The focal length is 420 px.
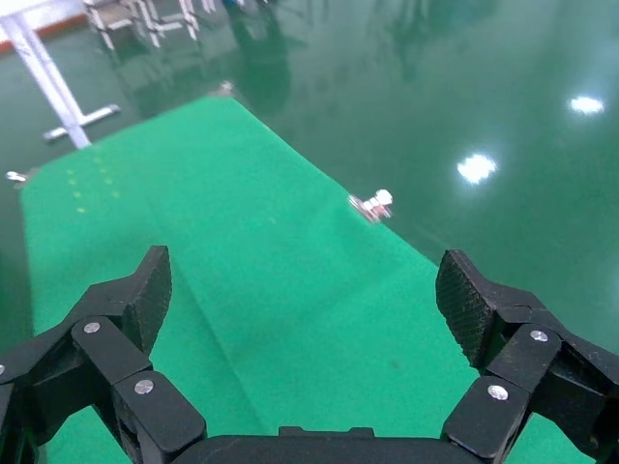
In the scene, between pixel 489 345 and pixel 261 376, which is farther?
pixel 261 376

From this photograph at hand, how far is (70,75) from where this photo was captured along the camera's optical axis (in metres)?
3.25

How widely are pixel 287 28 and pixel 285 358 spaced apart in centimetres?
292.4

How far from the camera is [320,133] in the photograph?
2.03 m

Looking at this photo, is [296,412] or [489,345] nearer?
[489,345]

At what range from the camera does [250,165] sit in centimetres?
88.5

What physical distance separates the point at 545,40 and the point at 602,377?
2.35 metres

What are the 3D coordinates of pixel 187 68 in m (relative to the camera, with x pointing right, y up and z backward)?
(-0.867, 1.159, -2.932)

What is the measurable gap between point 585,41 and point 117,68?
3.03 meters

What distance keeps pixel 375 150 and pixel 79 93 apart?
7.749 feet

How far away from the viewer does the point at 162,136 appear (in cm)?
103.8

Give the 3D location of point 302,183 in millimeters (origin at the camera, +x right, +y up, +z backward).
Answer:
(-16, 94, -815)

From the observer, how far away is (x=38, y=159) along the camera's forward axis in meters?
2.26

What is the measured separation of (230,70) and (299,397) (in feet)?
8.59

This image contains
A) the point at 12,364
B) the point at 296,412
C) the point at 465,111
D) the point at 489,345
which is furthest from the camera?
the point at 465,111

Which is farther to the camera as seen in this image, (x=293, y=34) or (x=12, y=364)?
(x=293, y=34)

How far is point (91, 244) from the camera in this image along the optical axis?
81.9 centimetres

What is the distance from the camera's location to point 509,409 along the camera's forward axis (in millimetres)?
81

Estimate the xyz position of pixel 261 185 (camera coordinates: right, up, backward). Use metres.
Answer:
(-0.096, 0.093, -0.836)

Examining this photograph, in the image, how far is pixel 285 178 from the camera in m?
0.84

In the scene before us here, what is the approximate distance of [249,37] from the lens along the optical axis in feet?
10.00

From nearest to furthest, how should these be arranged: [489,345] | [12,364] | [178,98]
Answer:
1. [12,364]
2. [489,345]
3. [178,98]

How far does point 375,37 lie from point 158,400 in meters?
2.79
